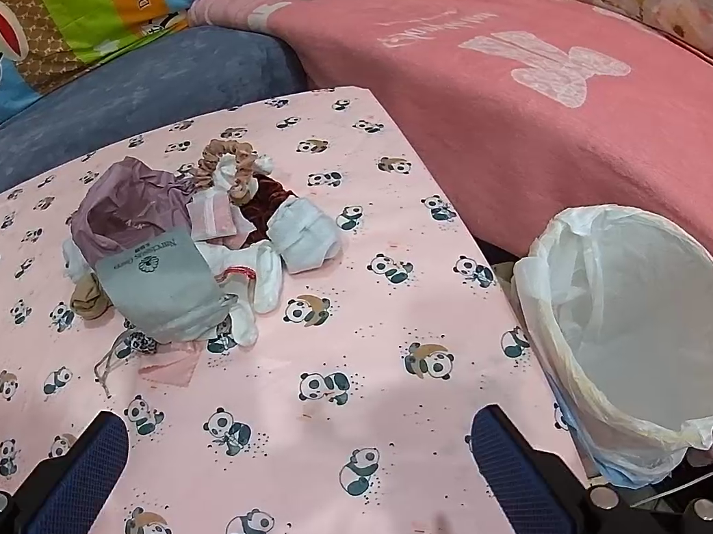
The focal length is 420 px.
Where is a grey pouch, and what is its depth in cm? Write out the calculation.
Location: (163, 285)
Edges: (134, 247), (200, 336)
Size in pixels = √((200 - 134)² + (336 - 247)²) = 111 px
Actual size ≈ 8.0 cm
Depth = focal length × actual size / size in pixels = 420 × 8.0 / 111 = 30.3 cm
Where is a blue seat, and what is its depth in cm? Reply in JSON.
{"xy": [193, 72], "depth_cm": 73.0}
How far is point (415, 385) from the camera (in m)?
0.27
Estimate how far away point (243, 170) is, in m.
0.36
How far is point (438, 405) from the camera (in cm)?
26.1
